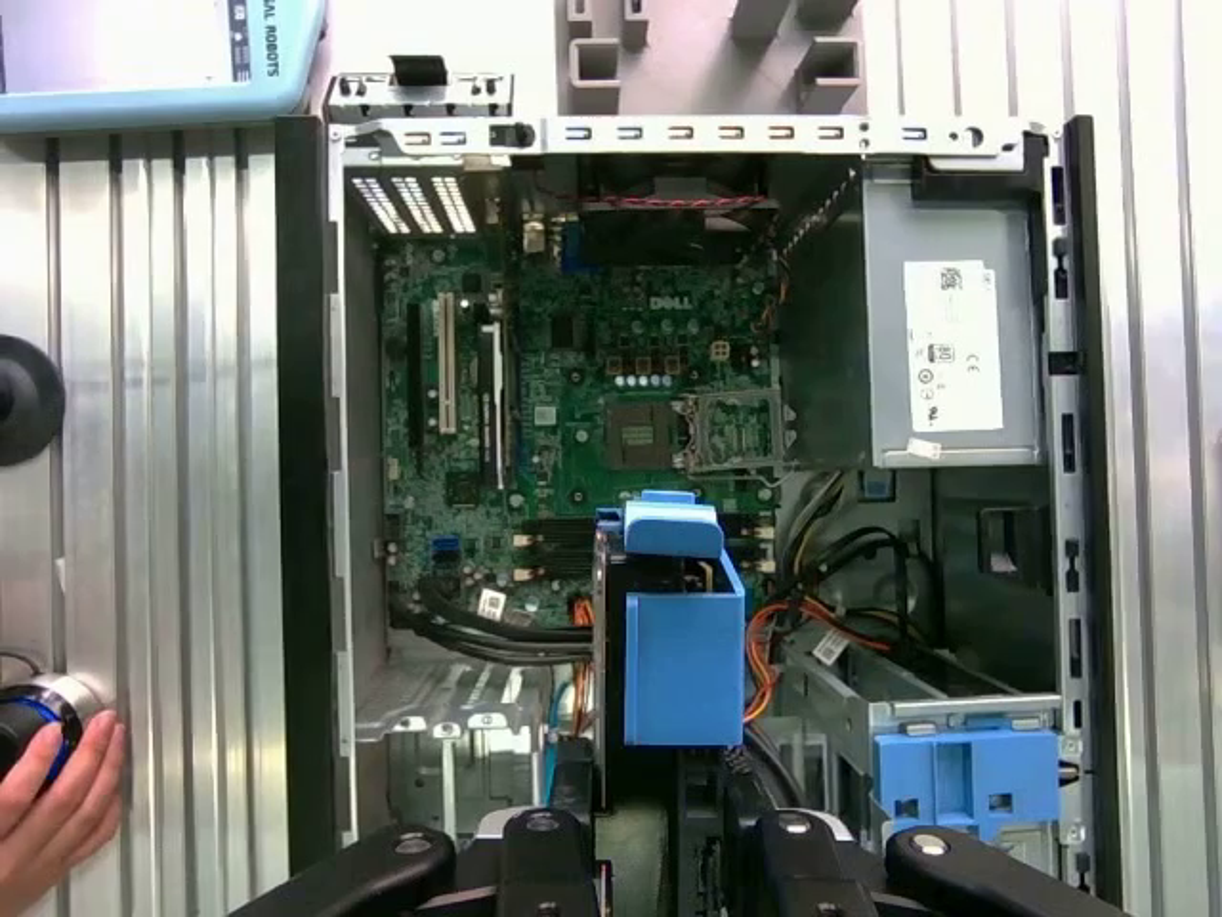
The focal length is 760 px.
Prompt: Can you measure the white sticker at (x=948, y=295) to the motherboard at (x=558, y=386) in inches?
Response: 9 inches.

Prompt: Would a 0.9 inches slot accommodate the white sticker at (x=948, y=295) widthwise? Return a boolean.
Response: False

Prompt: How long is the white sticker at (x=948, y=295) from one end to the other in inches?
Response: 3 inches.

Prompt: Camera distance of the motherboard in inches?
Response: 19 inches.

